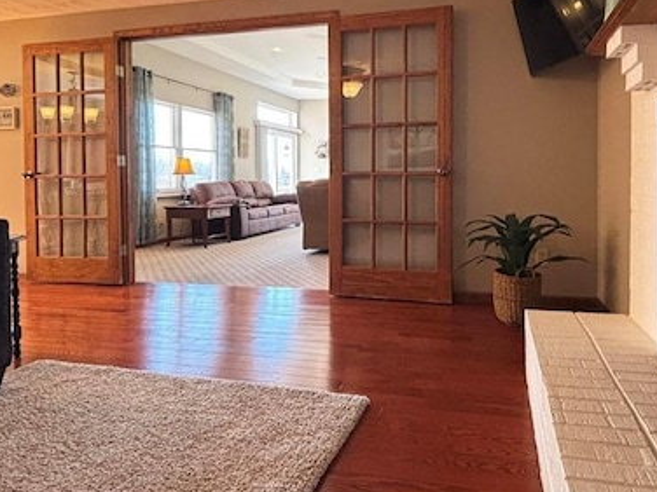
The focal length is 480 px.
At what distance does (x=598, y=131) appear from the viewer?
110 inches

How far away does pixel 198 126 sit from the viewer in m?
7.44

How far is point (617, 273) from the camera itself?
244cm

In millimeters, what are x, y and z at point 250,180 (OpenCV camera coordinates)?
(-1254, -1156, 8314)

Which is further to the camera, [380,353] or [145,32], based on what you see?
[145,32]

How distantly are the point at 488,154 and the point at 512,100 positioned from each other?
395mm

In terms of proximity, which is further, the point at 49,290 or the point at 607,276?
the point at 49,290

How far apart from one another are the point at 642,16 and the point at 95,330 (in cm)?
303

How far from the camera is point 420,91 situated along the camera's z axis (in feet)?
10.4

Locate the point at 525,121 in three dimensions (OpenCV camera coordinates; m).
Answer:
(1.32, -0.83, 2.96)

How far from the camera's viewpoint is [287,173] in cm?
1044

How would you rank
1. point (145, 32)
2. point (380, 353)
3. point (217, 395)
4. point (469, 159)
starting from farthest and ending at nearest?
point (145, 32)
point (469, 159)
point (380, 353)
point (217, 395)

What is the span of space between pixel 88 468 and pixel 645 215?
198 cm

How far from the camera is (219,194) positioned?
6700mm

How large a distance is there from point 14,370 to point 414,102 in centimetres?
260

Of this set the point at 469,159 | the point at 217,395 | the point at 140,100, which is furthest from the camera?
the point at 140,100

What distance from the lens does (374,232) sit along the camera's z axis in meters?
3.43

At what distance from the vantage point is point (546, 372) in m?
1.36

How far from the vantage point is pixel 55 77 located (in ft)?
13.9

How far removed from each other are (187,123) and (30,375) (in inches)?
218

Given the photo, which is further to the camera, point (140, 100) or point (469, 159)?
point (140, 100)

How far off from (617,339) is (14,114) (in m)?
4.90

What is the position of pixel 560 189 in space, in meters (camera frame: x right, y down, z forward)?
(1.53, -0.37, 2.94)
